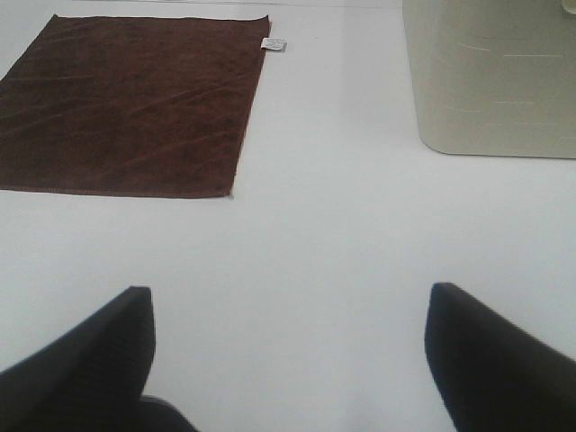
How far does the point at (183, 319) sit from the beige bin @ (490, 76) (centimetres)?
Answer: Approximately 33.3 cm.
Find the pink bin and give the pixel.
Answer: No pink bin in view.
